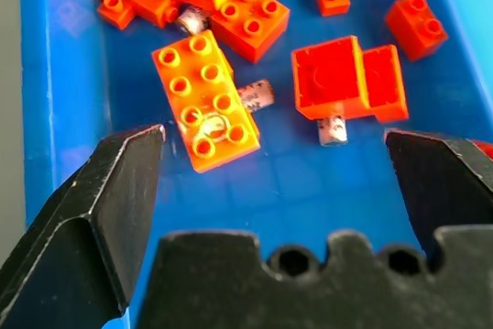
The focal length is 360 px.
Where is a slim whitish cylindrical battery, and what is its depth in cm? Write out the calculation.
Location: (333, 126)
Endpoints: (330, 116), (334, 145)
Span in the image = √((334 - 330)² + (145 - 116)²) = 29 px
True span ≈ 1.4 cm
Depth = focal length · true span / span in the image = 360 · 1.4 / 29 = 17.4 cm
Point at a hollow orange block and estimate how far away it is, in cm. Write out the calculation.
Location: (219, 130)
Endpoints: (182, 40), (230, 160)
Span in the image = √((230 - 182)² + (160 - 40)²) = 129 px
True span ≈ 6.1 cm
Depth = focal length · true span / span in the image = 360 · 6.1 / 129 = 17.0 cm
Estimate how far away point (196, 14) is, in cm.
19.3
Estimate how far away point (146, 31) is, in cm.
19.8
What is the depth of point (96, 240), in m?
0.060
